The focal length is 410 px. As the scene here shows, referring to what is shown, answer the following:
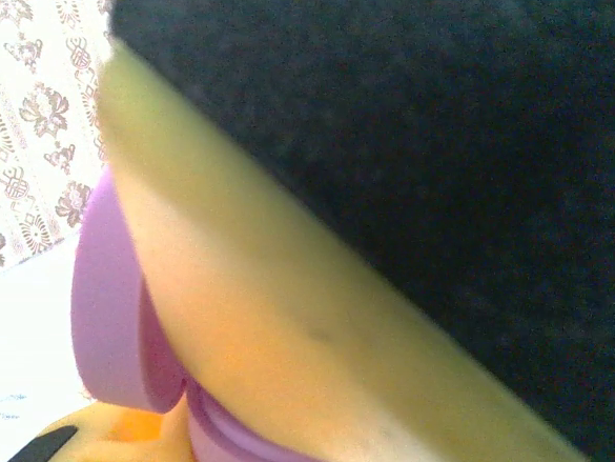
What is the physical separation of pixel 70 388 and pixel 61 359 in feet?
0.136

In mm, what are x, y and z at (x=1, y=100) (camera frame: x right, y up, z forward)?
(-363, 155, 477)

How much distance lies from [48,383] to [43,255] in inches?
8.92

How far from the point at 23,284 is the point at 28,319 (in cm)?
7.0

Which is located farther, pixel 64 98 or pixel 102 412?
pixel 64 98

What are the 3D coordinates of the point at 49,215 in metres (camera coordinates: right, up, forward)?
(-0.357, 0.022, 0.561)

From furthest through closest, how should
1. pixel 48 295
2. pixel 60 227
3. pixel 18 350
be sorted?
pixel 60 227 > pixel 48 295 > pixel 18 350

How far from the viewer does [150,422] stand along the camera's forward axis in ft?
0.215

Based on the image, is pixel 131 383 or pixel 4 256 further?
pixel 4 256

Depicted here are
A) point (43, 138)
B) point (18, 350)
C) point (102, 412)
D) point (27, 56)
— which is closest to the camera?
point (102, 412)

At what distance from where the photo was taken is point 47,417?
325 millimetres

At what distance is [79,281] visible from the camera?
0.043m

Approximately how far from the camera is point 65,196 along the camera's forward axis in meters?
0.578

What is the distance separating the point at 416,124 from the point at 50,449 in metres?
0.066

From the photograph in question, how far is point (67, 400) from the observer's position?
33.8cm

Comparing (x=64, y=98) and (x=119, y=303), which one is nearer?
(x=119, y=303)

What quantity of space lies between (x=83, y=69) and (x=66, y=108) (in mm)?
61

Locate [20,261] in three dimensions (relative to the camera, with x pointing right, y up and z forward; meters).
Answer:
(-0.380, -0.040, 0.535)

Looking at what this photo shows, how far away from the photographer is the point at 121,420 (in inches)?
2.55

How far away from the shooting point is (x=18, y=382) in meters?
0.353

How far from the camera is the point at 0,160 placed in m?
0.490

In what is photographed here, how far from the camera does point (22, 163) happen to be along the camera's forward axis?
51.5cm

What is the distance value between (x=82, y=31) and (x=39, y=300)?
1.192 feet
